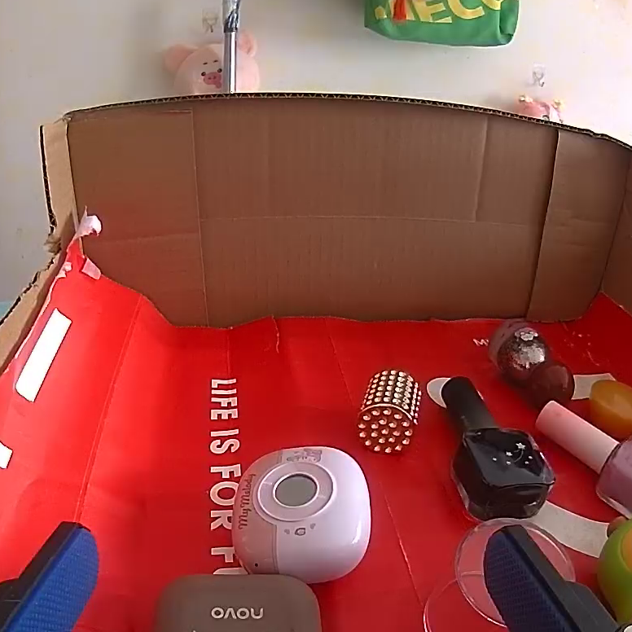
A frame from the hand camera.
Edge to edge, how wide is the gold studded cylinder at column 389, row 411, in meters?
0.024m
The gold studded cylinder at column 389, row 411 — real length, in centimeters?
3.8cm
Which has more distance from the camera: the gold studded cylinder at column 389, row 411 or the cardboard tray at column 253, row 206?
the cardboard tray
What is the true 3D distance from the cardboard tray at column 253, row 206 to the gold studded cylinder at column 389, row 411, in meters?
0.138m
